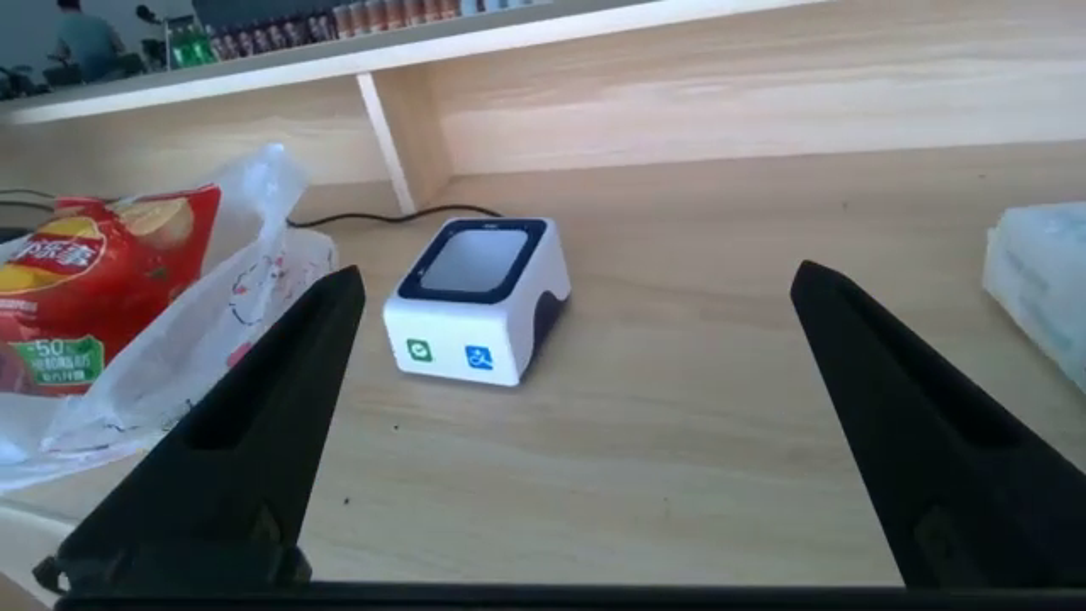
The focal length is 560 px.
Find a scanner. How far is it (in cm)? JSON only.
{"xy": [475, 301], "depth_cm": 35.7}
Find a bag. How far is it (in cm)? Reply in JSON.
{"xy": [238, 323], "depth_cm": 40.6}
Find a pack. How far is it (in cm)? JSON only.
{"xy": [1044, 279], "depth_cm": 29.8}
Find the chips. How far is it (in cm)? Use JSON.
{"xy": [94, 270], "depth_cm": 41.1}
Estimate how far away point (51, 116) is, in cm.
74.3
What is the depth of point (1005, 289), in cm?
32.5
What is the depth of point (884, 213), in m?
0.461
